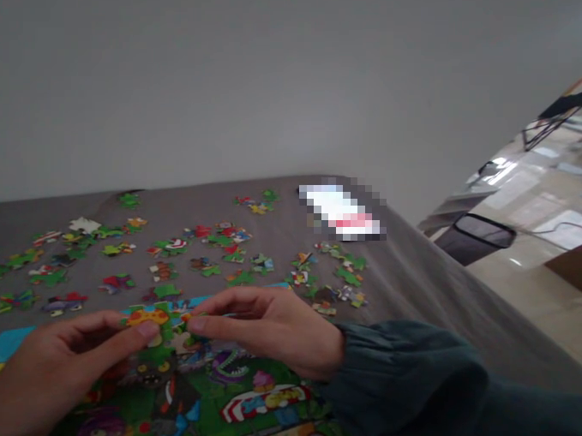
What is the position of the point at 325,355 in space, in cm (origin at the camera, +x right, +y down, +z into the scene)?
(2.4, 12.2, 17.6)

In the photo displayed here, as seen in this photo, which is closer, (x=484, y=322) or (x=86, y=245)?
(x=86, y=245)

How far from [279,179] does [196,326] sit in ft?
1.279

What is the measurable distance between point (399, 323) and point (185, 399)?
199 mm

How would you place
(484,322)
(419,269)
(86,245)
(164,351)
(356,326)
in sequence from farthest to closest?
(419,269) → (484,322) → (86,245) → (356,326) → (164,351)

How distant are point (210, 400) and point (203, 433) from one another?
0.028 m

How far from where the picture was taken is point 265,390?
0.704 ft

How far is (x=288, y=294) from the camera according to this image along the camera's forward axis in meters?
0.216

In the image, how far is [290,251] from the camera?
371mm

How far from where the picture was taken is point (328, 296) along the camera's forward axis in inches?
12.78

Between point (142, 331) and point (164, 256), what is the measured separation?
0.168 meters

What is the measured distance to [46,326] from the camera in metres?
0.144

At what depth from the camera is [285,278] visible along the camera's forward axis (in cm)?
33.3

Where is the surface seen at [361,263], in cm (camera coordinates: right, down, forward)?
(9.2, 8.3, 38.8)

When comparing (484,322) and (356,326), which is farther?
(484,322)

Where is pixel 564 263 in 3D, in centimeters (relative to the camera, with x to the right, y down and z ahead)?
(139.3, 33.8, 170.3)

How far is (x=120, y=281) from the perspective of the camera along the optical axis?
269 millimetres

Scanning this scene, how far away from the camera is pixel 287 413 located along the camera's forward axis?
0.204 meters

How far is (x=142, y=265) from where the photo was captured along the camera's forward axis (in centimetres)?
29.6

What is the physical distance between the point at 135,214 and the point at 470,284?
0.469 metres

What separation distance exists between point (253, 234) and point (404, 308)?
0.723 ft

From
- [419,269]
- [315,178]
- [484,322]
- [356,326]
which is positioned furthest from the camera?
[315,178]

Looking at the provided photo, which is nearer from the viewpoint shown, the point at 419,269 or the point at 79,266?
the point at 79,266
